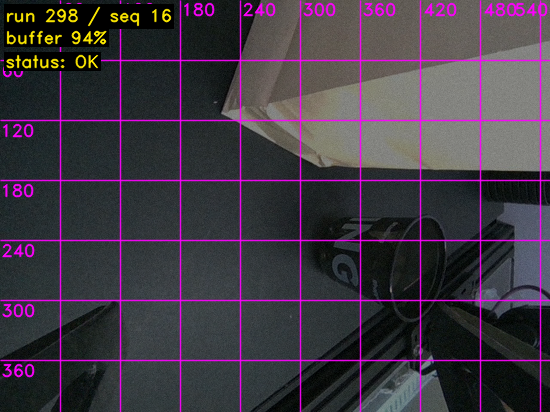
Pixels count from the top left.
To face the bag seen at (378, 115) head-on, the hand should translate 0.05 metres right and 0.04 metres up.
